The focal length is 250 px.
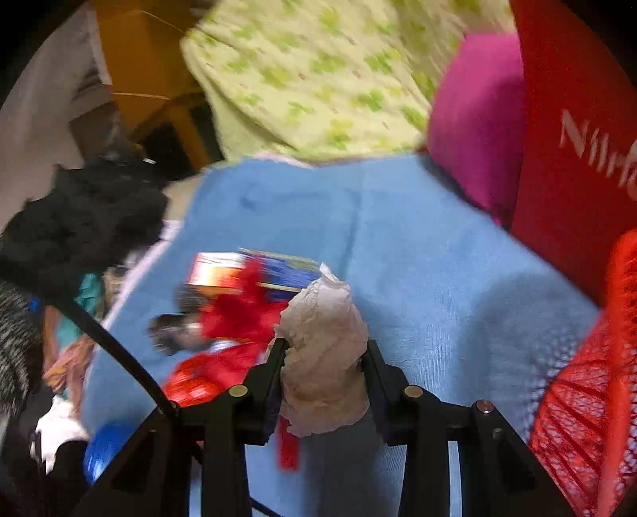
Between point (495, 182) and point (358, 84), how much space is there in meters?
0.675

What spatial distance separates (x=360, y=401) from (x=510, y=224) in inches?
12.63

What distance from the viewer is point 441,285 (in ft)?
0.786

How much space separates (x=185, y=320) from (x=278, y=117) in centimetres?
75.8

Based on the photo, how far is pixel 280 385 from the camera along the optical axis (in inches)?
3.56

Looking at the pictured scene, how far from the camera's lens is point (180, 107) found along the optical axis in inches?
27.03

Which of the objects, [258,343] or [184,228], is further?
[184,228]

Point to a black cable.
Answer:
(116, 350)

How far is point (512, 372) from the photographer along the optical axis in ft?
0.499

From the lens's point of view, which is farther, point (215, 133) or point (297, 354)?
point (215, 133)

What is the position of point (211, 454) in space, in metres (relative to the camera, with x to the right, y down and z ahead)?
(-0.027, 0.044, 0.045)

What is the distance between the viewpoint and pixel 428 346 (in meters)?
0.199

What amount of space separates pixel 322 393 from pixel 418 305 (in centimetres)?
17.2

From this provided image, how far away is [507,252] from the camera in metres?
0.241

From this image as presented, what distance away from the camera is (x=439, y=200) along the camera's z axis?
35.2 cm

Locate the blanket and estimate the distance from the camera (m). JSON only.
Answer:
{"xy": [438, 278], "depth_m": 0.247}

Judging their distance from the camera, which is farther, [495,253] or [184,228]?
[184,228]

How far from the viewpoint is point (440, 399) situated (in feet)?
0.532

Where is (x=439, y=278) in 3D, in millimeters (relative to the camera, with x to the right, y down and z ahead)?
(131, -2, 247)

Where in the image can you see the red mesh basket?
(589, 397)

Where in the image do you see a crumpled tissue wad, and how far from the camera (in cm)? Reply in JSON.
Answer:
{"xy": [325, 354], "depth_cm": 9.1}

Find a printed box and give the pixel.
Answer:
(282, 270)
